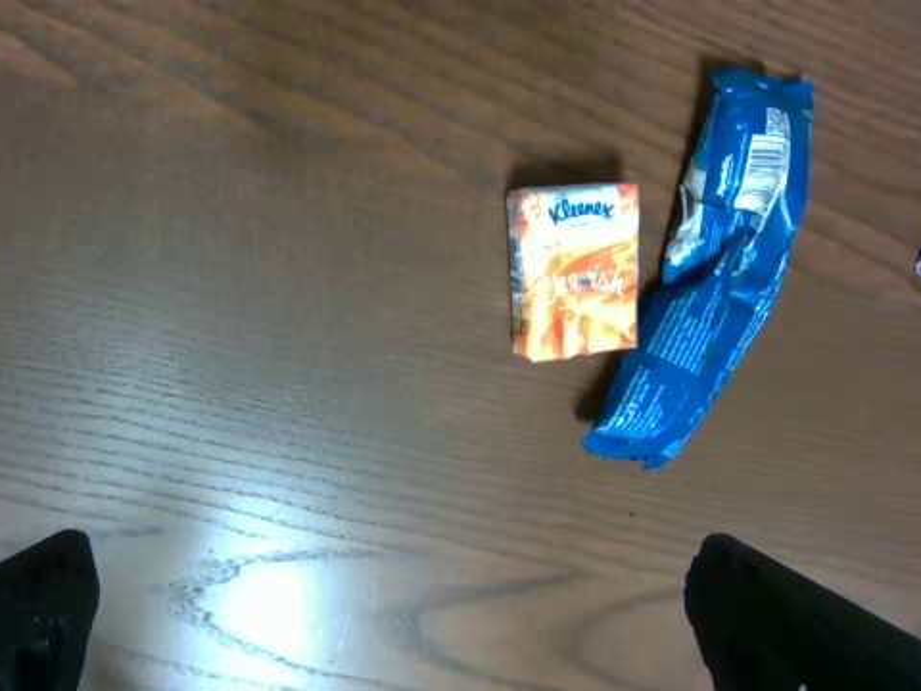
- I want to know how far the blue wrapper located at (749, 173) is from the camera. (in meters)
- 0.272 m
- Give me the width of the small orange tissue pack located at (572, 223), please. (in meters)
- 0.055 m
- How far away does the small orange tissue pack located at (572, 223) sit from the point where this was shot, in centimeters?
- 26.1 cm
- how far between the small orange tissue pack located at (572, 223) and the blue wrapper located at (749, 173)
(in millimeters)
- 86 mm
